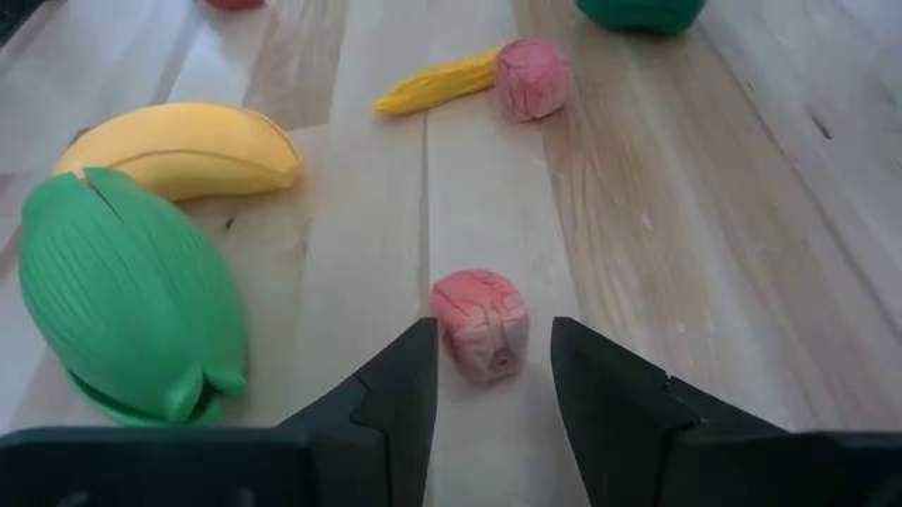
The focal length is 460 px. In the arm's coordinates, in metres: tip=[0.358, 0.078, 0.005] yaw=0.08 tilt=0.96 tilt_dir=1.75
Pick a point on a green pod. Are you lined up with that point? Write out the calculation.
Green pod: pixel (127, 296)
Spot straight below the gripper: (499, 341)
Offset right in the image: about -0.091 m
Offset up in the image: about 0.009 m
Image right, in the arm's axes = (cos(yaw), sin(yaw)) = (cos(0.08), sin(0.08)) = (0.997, 0.080)
Image up, in the arm's axes = (-sin(yaw), cos(yaw)) = (-0.080, 0.997)
Move = offset right * image right + offset up * image up = -0.091 * (0.997, 0.080) + 0.009 * (-0.080, 0.997) = (-0.091, 0.002) m
New position = tip + move = (0.358, 0.078) + (-0.091, 0.002) = (0.267, 0.080) m
Distance to move = sqrt((-0.091)^2 + 0.002^2) = 0.091 m
Lined up (within 0.02 m)? 0.091 >= 0.02, so no
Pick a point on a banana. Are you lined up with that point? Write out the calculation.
Banana: pixel (183, 148)
Spot straight below the gripper: (499, 341)
Offset right in the image: about -0.106 m
Offset up in the image: about 0.075 m
Image right, in the arm's axes = (cos(yaw), sin(yaw)) = (cos(0.08), sin(0.08)) = (0.997, 0.080)
Image up, in the arm's axes = (-sin(yaw), cos(yaw)) = (-0.080, 0.997)
Move = offset right * image right + offset up * image up = -0.106 * (0.997, 0.080) + 0.075 * (-0.080, 0.997) = (-0.112, 0.066) m
New position = tip + move = (0.358, 0.078) + (-0.112, 0.066) = (0.246, 0.144) m
Distance to move = sqrt((-0.112)^2 + 0.066^2) = 0.130 m
Lined up (within 0.02 m)? 0.130 >= 0.02, so no
